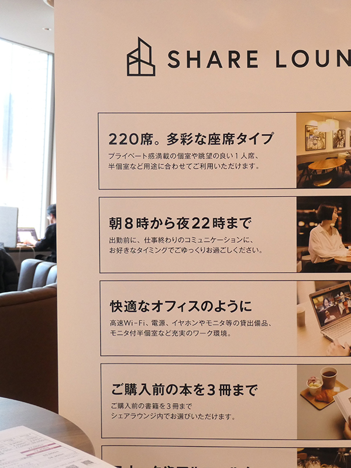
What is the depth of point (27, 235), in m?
7.793
